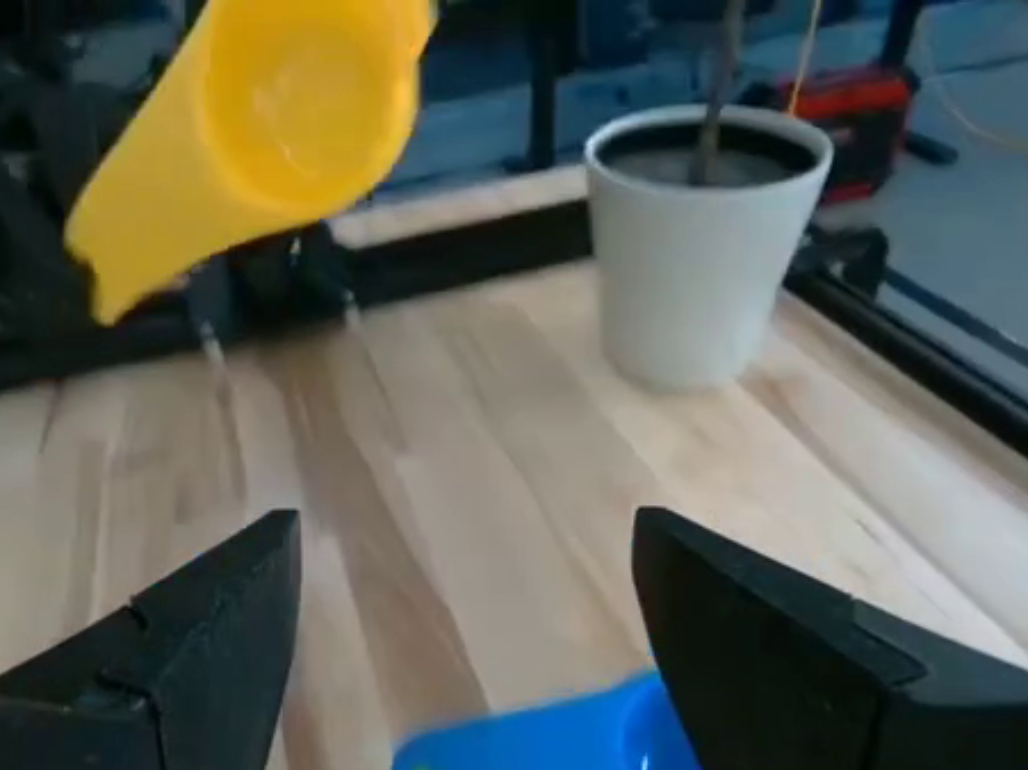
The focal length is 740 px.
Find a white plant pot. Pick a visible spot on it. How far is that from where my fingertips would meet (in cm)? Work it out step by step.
Where the fingertips would meet: pixel (478, 536), depth: about 10.9 cm
White plant pot: pixel (694, 242), depth: about 39.2 cm
Ahead = object depth - fingertip depth = 39.2 - 10.9 = 28.3 cm
Right of the fingertips: about 14.2 cm
Down from the fingertips: about -10.8 cm
Straight-line distance = sqrt(ahead^2 + right^2 + down^2) = sqrt(28.3^2 + 14.2^2 + (-10.8)^2) = 33.5 cm
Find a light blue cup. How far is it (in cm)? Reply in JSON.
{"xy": [586, 759], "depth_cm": 22.8}
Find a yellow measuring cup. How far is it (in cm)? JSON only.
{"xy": [267, 133], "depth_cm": 15.5}
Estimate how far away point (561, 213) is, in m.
0.640
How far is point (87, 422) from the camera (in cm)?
50.7
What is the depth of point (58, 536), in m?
0.424
